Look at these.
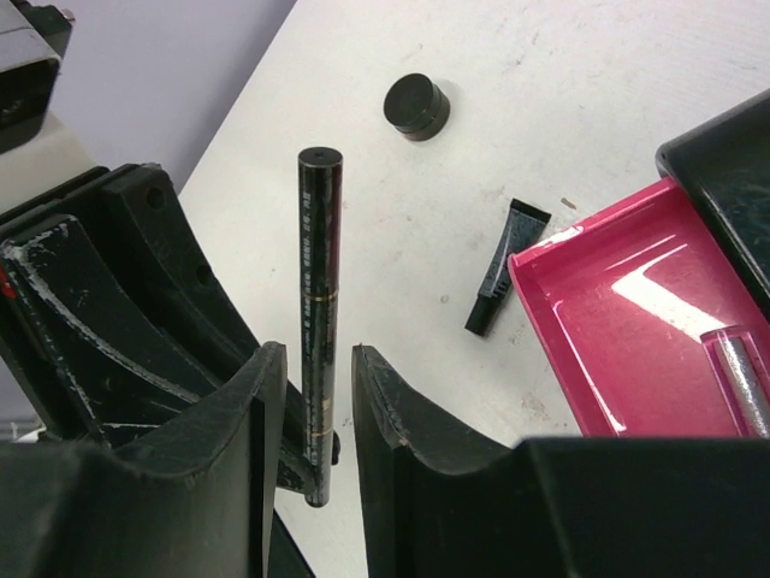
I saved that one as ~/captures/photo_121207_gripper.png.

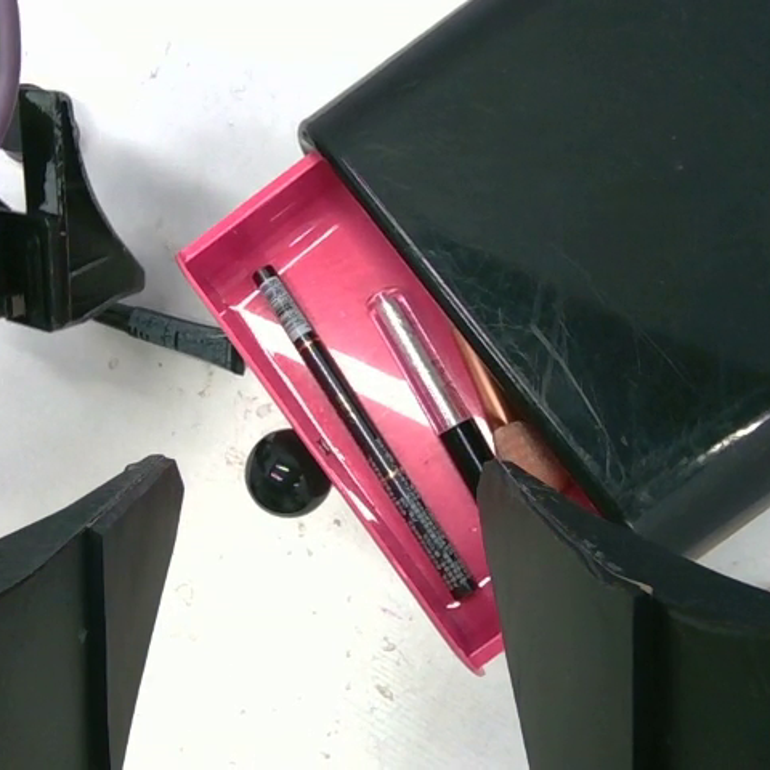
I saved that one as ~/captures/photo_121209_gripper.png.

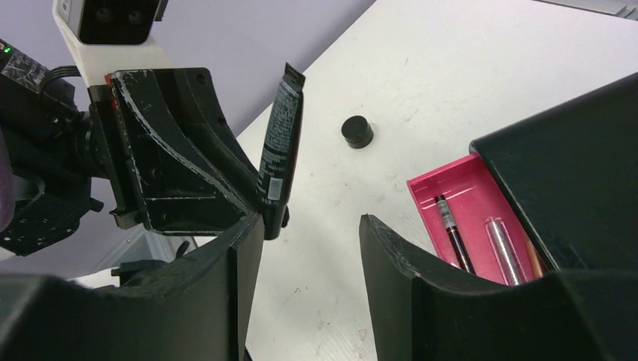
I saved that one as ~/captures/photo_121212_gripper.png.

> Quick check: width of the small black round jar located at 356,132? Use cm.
4.5
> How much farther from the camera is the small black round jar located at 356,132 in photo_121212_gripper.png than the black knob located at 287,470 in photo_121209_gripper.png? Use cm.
28.8
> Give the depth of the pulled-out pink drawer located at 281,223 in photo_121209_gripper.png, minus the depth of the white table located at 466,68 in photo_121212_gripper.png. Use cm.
-26.0
